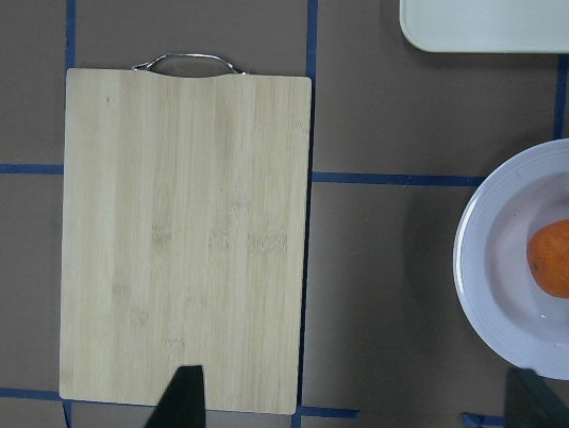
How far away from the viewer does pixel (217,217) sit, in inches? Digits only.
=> 19.4
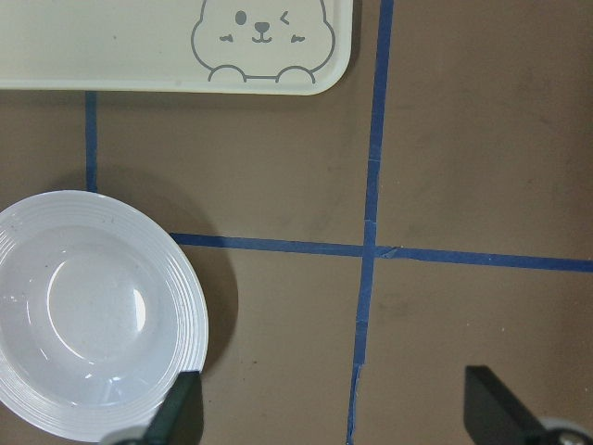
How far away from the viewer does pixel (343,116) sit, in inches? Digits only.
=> 13.7
